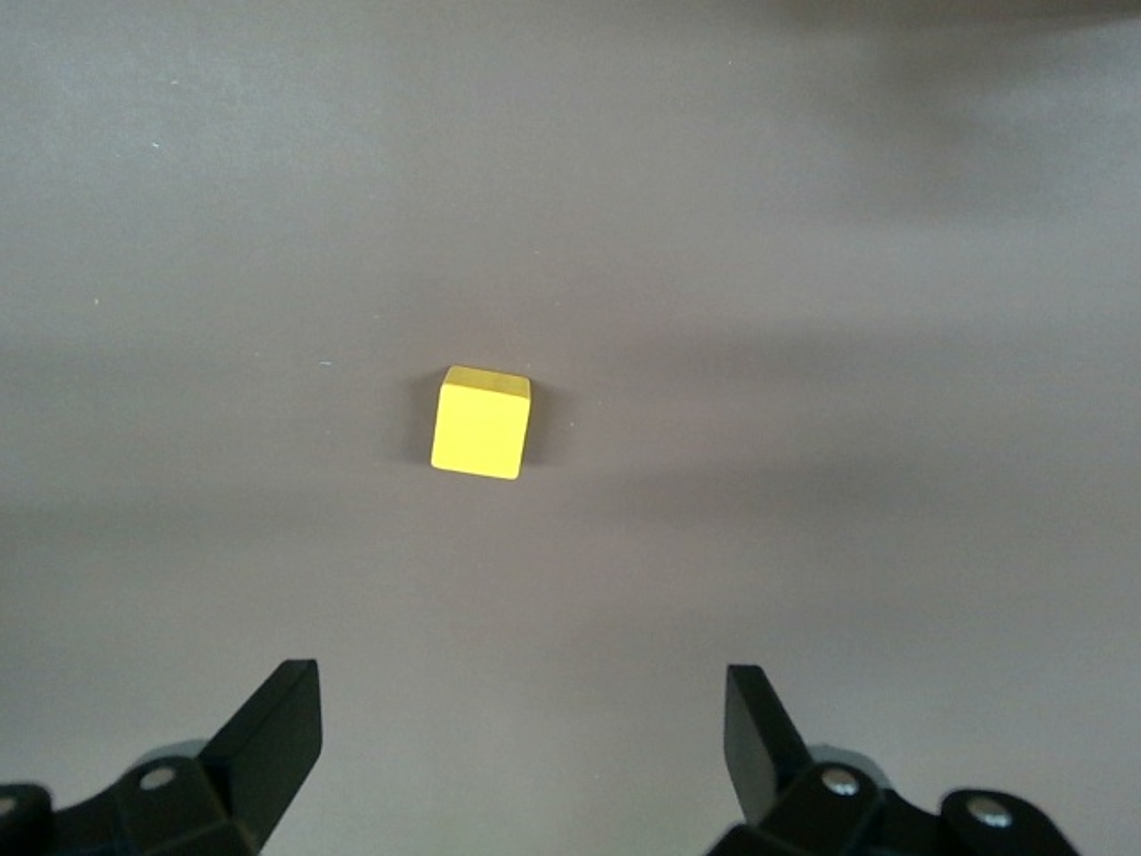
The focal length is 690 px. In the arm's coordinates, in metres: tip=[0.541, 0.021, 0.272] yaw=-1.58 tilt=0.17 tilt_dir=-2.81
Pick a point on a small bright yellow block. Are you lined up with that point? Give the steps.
Small bright yellow block: pixel (485, 405)
Where the gripper would land: (526, 426)
Gap right in the image ≈ -0.021 m
Gap up in the image ≈ 0.013 m
Image right, in the arm's axes = (cos(yaw), sin(yaw)) = (cos(-1.58), sin(-1.58)) = (-0.009, -1.000)
Image up, in the arm's axes = (-sin(yaw), cos(yaw)) = (1.000, -0.009)
Move = gap right · image right + gap up · image up = -0.021 · (-0.009, -1.000) + 0.013 · (1.000, -0.009) = (0.013, 0.021) m
New position = tip + move = (0.541, 0.021) + (0.013, 0.021) = (0.554, 0.042) m
Length of the move = √(0.013² + 0.021²) = 0.025 m
Lined up (within 0.02 m)? 0.025 ≥ 0.02, so no
